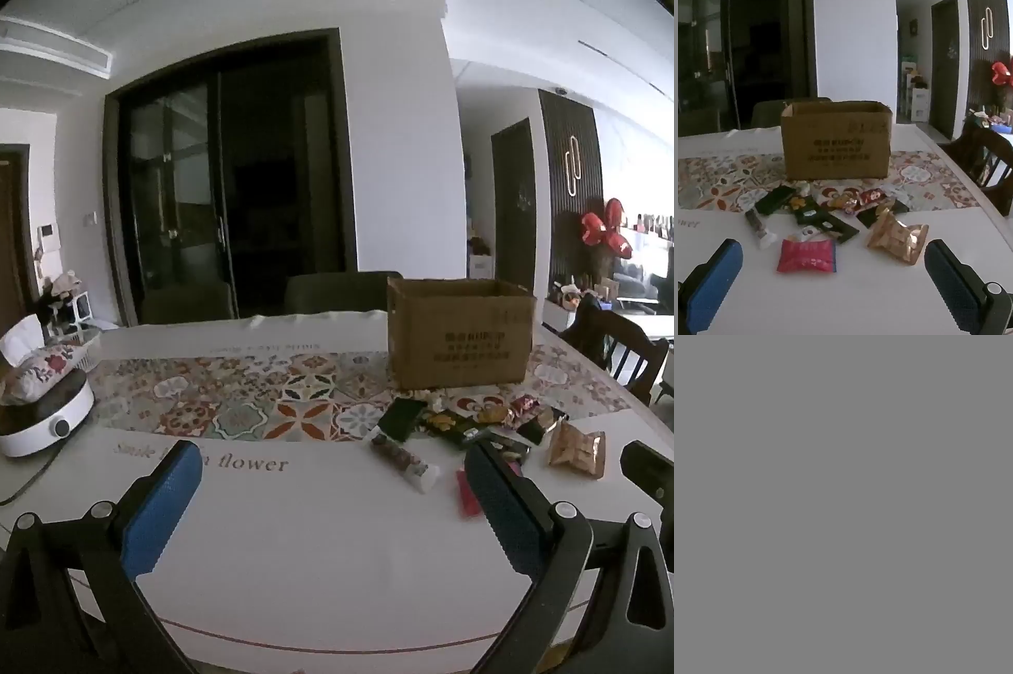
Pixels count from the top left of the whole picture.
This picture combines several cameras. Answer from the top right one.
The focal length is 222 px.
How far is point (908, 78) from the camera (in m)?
3.59
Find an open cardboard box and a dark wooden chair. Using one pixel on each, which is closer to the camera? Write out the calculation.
Open cardboard box: at (836, 142), depth ~ 45.4 cm
Dark wooden chair: at (990, 167), depth ~ 62.0 cm
Comparison: 45.4 < 62.0
Answer: open cardboard box
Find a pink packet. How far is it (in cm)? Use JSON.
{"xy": [807, 255], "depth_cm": 28.3}
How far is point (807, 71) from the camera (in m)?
1.60
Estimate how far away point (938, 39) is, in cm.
274.4
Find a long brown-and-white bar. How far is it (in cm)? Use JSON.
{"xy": [759, 227], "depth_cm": 34.1}
